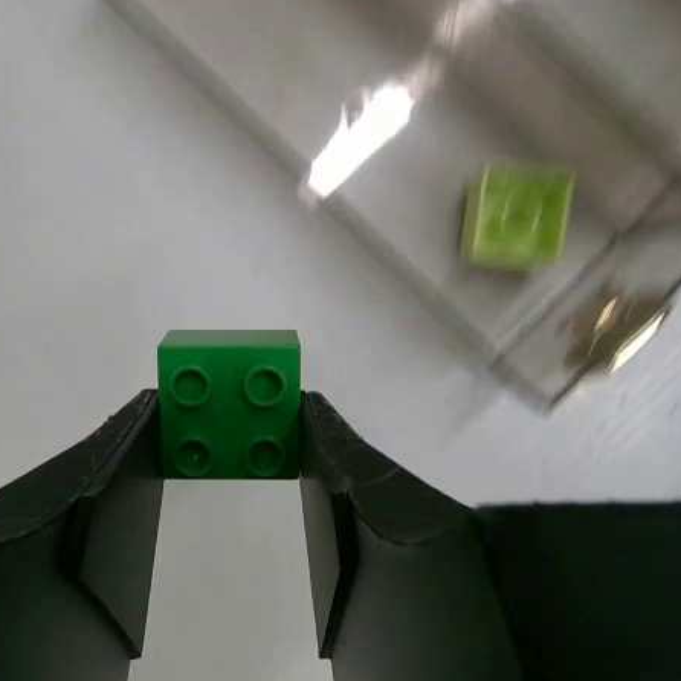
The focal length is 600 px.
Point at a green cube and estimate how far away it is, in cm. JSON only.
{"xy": [515, 223], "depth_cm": 21.8}
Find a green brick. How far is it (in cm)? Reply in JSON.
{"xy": [226, 382], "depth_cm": 12.9}
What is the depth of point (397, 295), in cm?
24.5
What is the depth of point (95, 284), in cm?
25.5
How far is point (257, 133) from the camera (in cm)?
24.4
